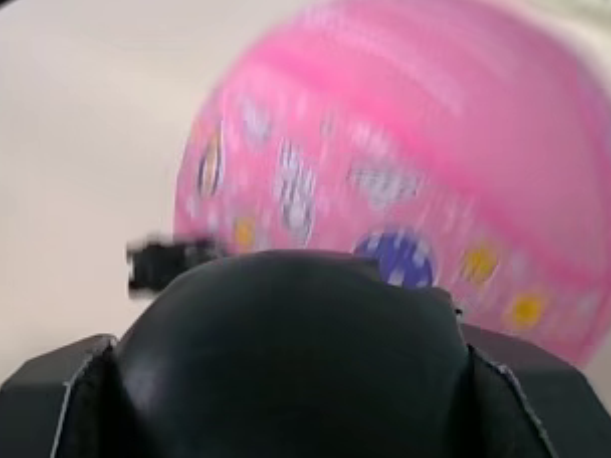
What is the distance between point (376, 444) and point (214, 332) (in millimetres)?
21

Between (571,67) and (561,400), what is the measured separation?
0.230m

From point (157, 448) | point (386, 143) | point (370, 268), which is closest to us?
point (157, 448)

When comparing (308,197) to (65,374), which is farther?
(308,197)

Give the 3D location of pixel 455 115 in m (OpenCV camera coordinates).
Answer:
(0.047, -0.035, 0.262)

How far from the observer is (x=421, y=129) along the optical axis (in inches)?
10.20

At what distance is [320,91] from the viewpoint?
27.3 centimetres

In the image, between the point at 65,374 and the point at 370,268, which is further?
the point at 370,268

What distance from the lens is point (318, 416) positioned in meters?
0.077

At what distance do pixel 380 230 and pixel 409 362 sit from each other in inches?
6.87

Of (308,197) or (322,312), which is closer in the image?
(322,312)

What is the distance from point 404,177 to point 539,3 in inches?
15.52

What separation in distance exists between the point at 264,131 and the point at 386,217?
55mm

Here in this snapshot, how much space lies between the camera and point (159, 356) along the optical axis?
0.084 meters

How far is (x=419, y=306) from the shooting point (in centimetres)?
9.3

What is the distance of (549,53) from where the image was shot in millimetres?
283

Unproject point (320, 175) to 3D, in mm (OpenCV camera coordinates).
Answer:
(5, -17, 263)

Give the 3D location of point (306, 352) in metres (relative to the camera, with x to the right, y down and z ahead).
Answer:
(0.000, 0.013, 0.082)

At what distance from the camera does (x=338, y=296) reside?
0.089 metres

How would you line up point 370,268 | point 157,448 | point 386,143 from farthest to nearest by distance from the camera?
point 386,143 → point 370,268 → point 157,448

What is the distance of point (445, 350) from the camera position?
0.089 m

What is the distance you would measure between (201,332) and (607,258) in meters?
0.235

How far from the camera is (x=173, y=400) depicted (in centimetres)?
7.9
